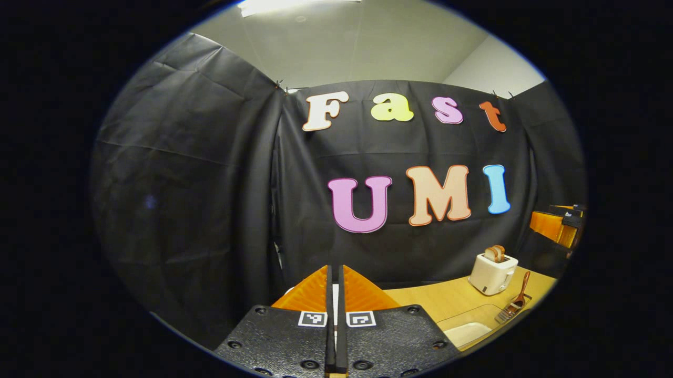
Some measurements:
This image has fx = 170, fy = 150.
**Question:** From the camera, how far is the wooden table at (431, 302)? Report lengths in centimetres.
**Answer:** 41.3 centimeters

**Question:** From the camera, how far is pixel (358, 268)? Report lengths in centimetres.
**Answer:** 69.0 centimeters

**Question:** From the camera, how far is pixel (288, 186)? Report lengths in centimetres.
**Answer:** 78.9 centimeters

**Question:** From the camera, how far is pixel (448, 90)? Report lengths in centimetres.
**Answer:** 68.0 centimeters

**Question:** From the camera, how far is pixel (470, 203)? Report lengths in centimetres.
**Answer:** 61.9 centimeters

**Question:** From the camera, how far is pixel (310, 136)? Report lengths in centimetres.
**Answer:** 86.6 centimeters

